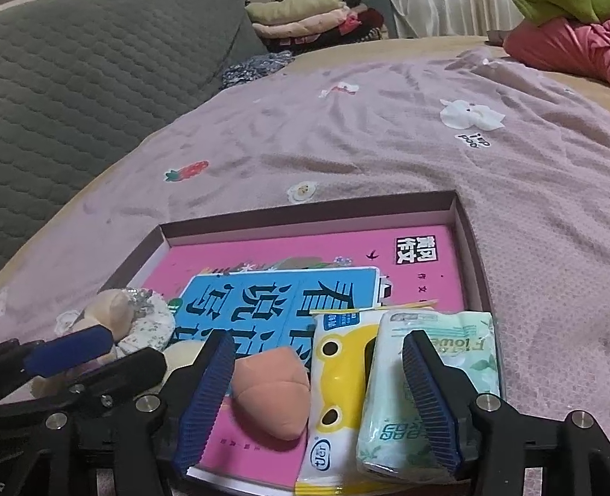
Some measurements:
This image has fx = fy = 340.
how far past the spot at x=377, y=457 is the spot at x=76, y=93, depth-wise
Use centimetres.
54.4cm
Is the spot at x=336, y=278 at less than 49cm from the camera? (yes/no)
Yes
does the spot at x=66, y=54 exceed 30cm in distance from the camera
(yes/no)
Yes
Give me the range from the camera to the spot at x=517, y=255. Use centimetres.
20.6cm
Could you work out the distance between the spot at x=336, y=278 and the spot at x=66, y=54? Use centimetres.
89.4cm
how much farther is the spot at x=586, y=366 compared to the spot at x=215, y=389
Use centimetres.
3.0cm
